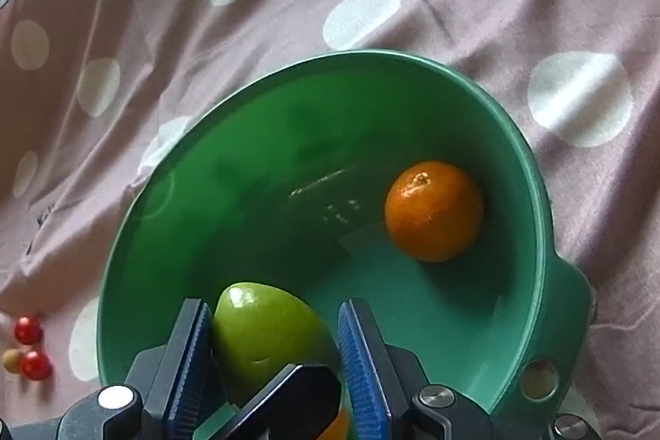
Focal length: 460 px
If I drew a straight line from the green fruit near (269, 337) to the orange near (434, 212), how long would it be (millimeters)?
They're about 103 millimeters apart.
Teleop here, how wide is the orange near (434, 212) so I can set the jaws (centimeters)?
Around 4.5 centimeters across.
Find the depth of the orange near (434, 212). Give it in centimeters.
It's roughly 18.5 centimeters from the lens.
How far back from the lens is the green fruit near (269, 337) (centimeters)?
It's roughly 11.2 centimeters from the lens.
